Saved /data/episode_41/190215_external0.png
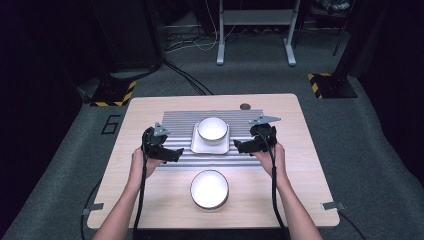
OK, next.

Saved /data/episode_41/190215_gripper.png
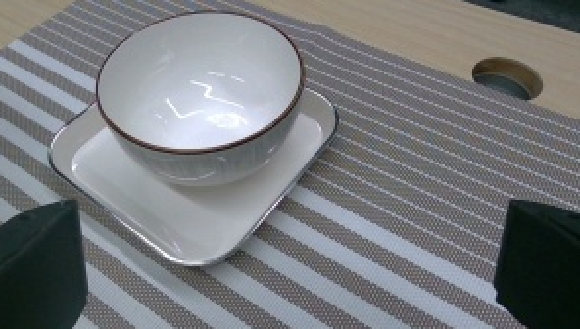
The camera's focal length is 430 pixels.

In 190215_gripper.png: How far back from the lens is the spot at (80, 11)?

15.3 inches

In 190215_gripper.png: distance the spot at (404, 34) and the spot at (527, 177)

6.2 inches

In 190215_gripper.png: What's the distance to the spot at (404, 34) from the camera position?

14.6 inches

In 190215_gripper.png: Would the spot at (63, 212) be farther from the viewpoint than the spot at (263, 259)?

Nope

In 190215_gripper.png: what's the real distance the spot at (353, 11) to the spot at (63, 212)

14.3 inches

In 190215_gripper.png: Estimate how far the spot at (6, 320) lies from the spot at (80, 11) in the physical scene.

15.8 inches

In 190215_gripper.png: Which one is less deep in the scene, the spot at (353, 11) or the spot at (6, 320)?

The spot at (6, 320)

